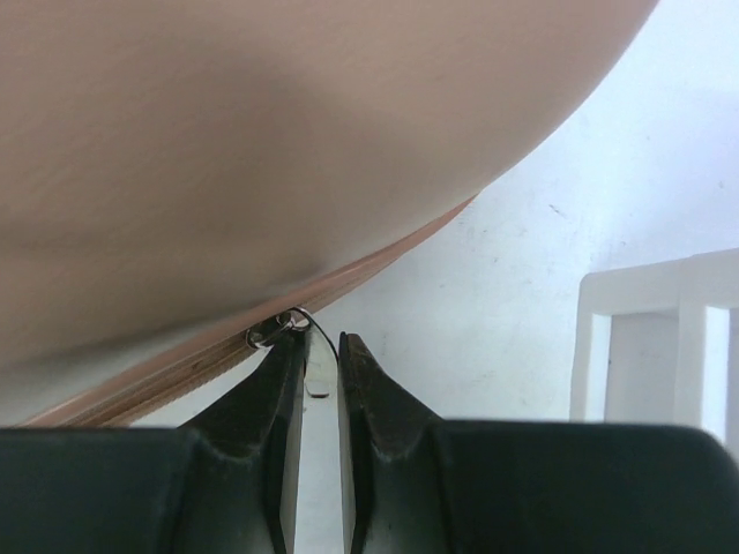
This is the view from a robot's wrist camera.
1. Quick one: pixel [425, 471] or pixel [621, 392], which is farther out from the camera? Tell me briefly.
I think pixel [621, 392].
2. Could you tell me how far apart pixel [625, 274] and pixel [255, 501] really are? (Unit: mm) Tell me briefly.
256 mm or so.
3. Hey, which is nearer the camera, pixel [625, 274] or pixel [200, 496]? Tell me briefly.
Pixel [200, 496] is nearer the lens.
4. Give me the depth of pixel [255, 501]. (Unit: mm) Tell me briefly.
The depth is 51 mm.
